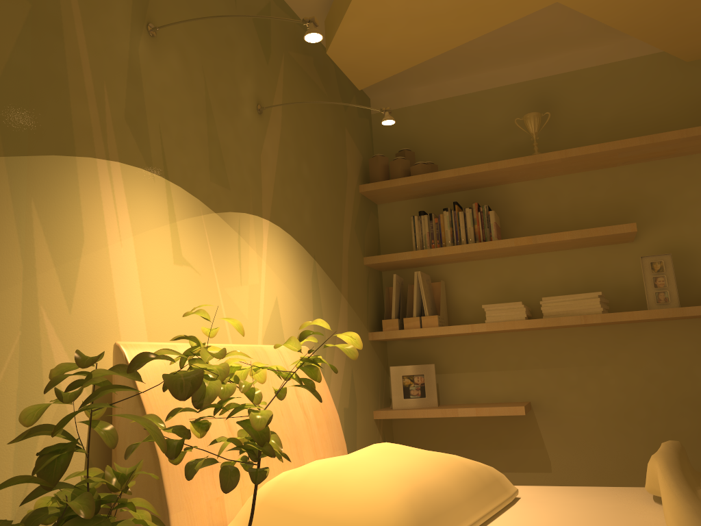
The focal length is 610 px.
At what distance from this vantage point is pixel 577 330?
3.08m

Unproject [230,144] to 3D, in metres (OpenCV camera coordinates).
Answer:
(-0.41, -0.41, 2.09)

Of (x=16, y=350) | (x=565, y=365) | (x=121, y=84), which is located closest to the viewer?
(x=16, y=350)

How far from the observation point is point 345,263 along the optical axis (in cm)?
298

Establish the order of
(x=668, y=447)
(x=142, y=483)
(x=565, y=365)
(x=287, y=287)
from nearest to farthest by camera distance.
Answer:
1. (x=142, y=483)
2. (x=668, y=447)
3. (x=287, y=287)
4. (x=565, y=365)

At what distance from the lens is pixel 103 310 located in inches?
57.2

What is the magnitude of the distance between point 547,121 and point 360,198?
1.09 m

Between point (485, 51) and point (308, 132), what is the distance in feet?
3.76

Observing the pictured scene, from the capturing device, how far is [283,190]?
2.44m

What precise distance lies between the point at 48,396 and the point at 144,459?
25 centimetres

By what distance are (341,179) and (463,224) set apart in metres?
0.67

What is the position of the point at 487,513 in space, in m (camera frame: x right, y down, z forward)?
(0.36, 0.65, 1.57)

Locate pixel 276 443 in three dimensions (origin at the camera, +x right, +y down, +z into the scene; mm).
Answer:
(-138, 337, 1135)

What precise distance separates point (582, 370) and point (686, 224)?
2.87 ft

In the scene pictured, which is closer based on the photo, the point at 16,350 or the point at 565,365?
the point at 16,350

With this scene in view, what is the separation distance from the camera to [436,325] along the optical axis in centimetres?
307

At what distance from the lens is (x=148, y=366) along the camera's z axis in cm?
144

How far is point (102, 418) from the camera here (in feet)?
4.62

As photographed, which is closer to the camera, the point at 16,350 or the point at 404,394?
the point at 16,350

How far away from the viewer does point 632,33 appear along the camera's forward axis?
8.64 feet

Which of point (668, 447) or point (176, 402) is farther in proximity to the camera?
point (668, 447)

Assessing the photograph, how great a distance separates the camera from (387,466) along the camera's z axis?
5.06ft

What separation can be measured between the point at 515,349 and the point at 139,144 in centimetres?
224
